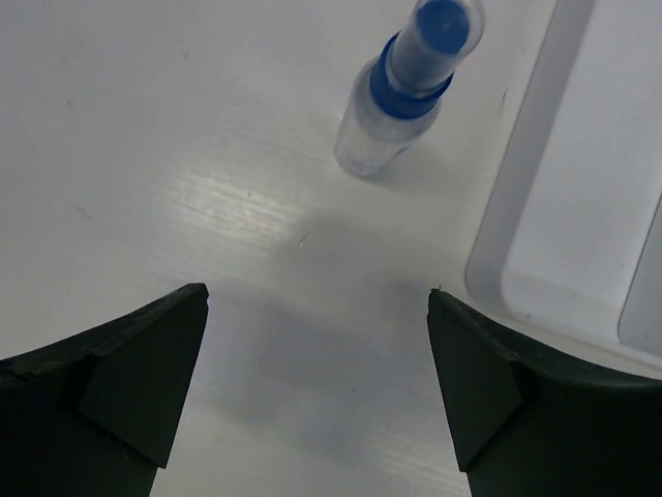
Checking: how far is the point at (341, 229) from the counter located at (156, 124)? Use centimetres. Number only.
11.3

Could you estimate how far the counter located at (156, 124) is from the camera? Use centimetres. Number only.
21.3

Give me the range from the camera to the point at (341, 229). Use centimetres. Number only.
22.1

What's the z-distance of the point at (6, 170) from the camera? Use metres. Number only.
0.208

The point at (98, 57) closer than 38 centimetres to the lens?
Yep

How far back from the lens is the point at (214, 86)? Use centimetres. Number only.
21.5

